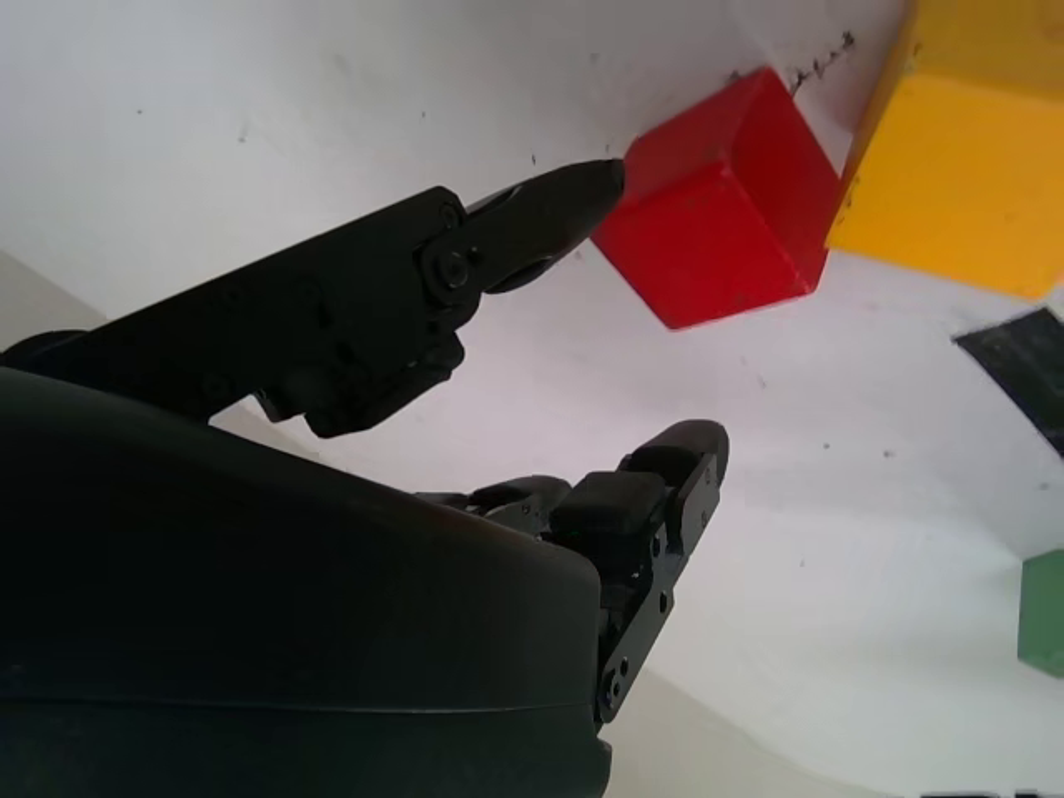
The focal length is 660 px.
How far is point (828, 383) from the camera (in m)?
0.263
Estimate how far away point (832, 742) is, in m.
0.716
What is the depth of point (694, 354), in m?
0.283
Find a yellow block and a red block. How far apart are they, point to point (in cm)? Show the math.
Yellow block: at (955, 173), depth ~ 12.8 cm
Red block: at (719, 225), depth ~ 16.2 cm
Difference across the image ~ 3.8 cm
Depth difference = 16.2 - 12.8 = 3.4 cm
Total distance = sqrt(difference across the image**2 + depth difference**2) = sqrt(3.8**2 + 3.4**2) = 5.1 cm
